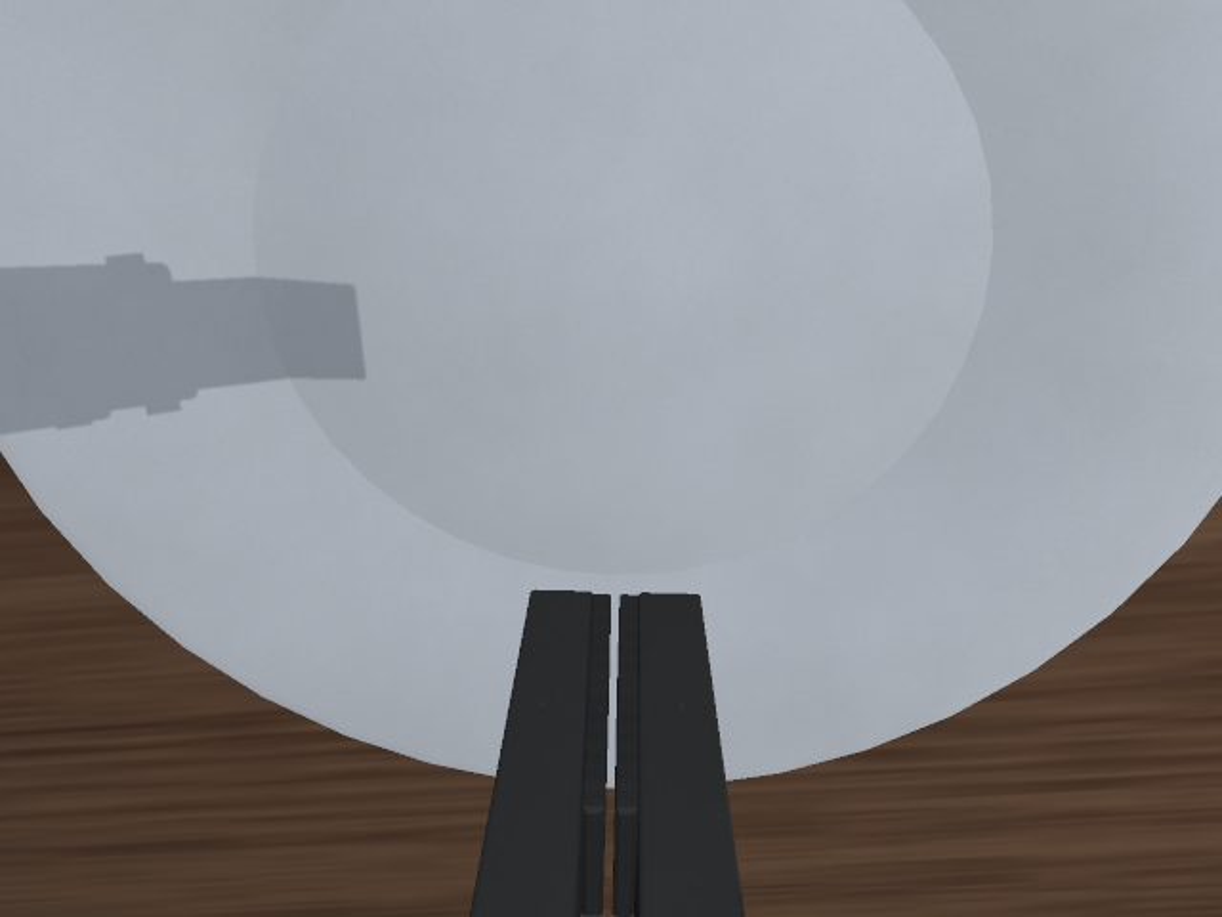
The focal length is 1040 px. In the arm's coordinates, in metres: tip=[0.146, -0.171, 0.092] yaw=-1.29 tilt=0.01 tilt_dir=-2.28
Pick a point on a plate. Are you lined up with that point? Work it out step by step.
Plate: pixel (615, 337)
Spot straight below the gripper: (618, 345)
Error right in the picture ~ -0.001 m
Error up in the picture ~ 0.001 m
Picture right, in the arm's axes = (cos(yaw), sin(yaw)) = (cos(-1.29), sin(-1.29)) = (0.277, -0.961)
Picture up, in the arm's axes = (-sin(yaw), cos(yaw)) = (0.961, 0.277)
Move = error right * picture right + error up * picture up = -0.001 * (0.277, -0.961) + 0.001 * (0.961, 0.277) = (0.001, 0.001) m
Target = tip + move = (0.146, -0.171) + (0.001, 0.001) = (0.147, -0.170) m
Length of the move = sqrt(0.001**2 + 0.001**2) = 0.001 m
Lined up (within 0.02 m)? 0.001 < 0.02, so yes
